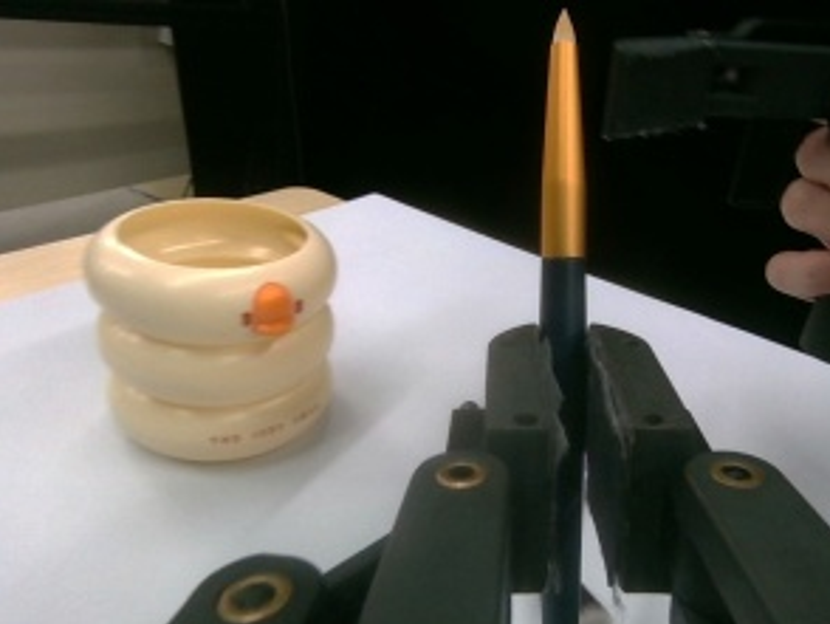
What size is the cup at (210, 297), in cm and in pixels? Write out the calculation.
True span ~ 12.5 cm
Endpoints: (210, 199), (210, 458)
Apparent span = 458 - 199 = 259 px
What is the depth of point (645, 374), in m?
0.080
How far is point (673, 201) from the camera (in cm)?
91.6
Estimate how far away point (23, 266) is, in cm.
43.3
